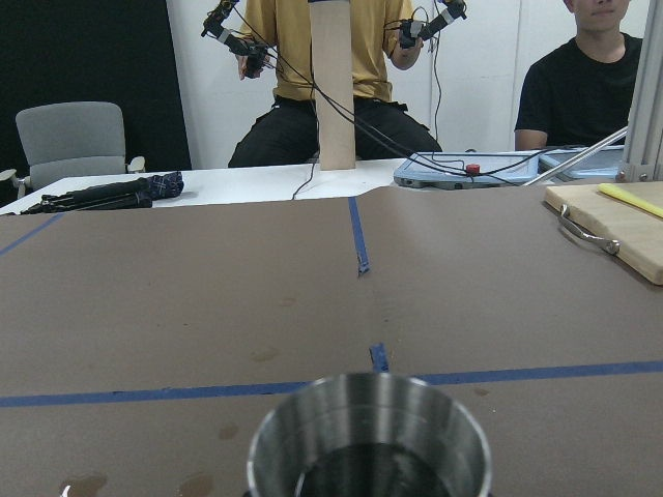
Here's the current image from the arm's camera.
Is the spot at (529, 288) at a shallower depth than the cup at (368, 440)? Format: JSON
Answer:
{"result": false}
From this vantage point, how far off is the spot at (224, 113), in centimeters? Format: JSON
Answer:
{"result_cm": 242.6}
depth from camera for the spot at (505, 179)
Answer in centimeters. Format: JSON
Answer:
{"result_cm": 96.7}
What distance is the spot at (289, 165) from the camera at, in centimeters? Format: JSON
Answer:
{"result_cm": 134.0}
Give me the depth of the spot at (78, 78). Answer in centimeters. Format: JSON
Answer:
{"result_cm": 216.6}
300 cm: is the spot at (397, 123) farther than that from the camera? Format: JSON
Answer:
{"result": false}
